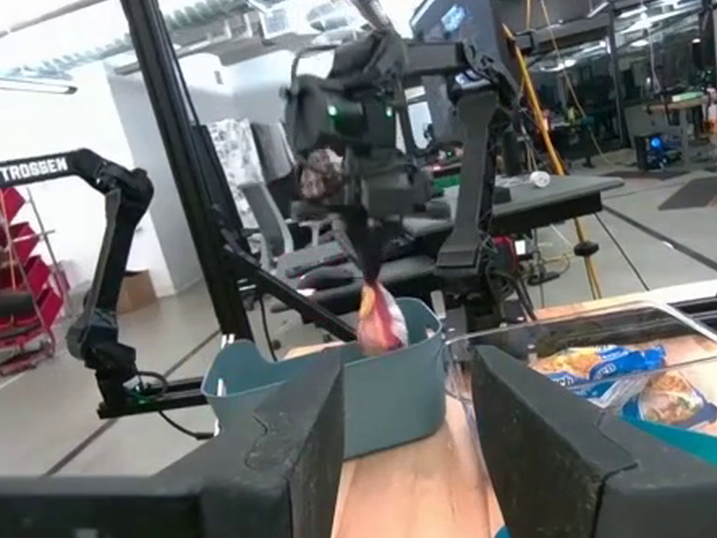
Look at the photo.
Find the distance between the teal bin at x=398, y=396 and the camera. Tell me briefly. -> Looking through the camera, the teal bin at x=398, y=396 is about 551 millimeters away.
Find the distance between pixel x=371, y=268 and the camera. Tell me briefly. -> Looking through the camera, pixel x=371, y=268 is about 611 millimeters away.
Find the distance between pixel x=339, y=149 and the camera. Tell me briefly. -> Looking through the camera, pixel x=339, y=149 is about 557 millimeters away.
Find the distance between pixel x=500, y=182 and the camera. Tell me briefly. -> Looking through the camera, pixel x=500, y=182 is about 1256 millimeters away.
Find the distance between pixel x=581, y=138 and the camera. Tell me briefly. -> Looking through the camera, pixel x=581, y=138 is about 5256 millimeters away.
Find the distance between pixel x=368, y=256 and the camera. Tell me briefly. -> Looking through the camera, pixel x=368, y=256 is about 607 millimeters away.
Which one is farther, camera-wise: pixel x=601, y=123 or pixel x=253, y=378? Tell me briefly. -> Between pixel x=601, y=123 and pixel x=253, y=378, the one lying at greater depth is pixel x=601, y=123.
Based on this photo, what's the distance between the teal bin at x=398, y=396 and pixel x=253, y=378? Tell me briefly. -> A straight line from the teal bin at x=398, y=396 to pixel x=253, y=378 would be 221 millimeters long.
